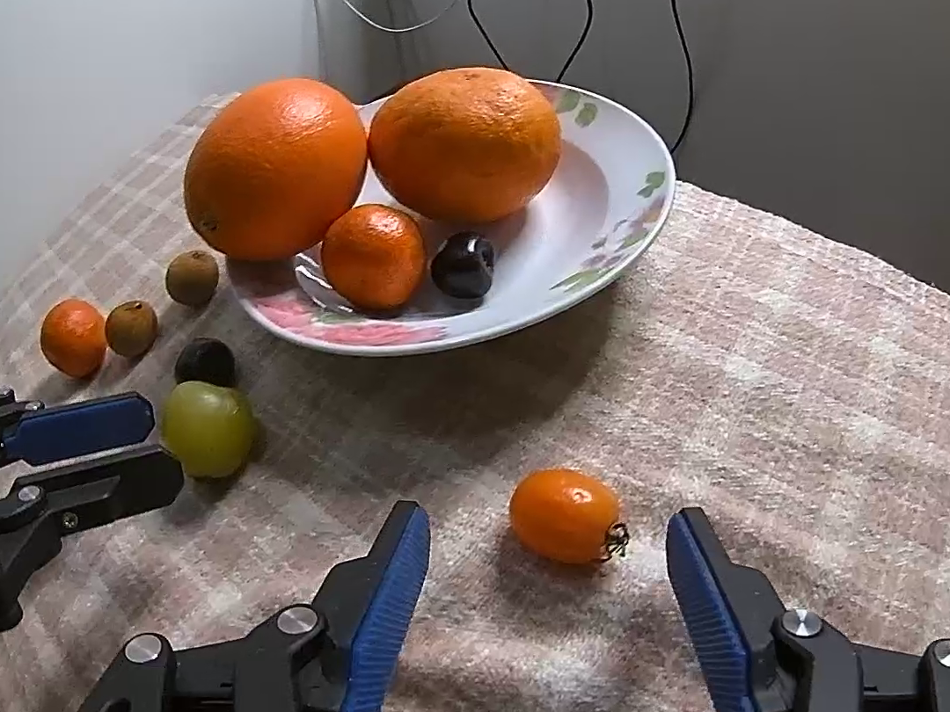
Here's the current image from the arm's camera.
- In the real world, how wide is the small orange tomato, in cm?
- 3 cm
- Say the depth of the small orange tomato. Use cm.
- 13 cm
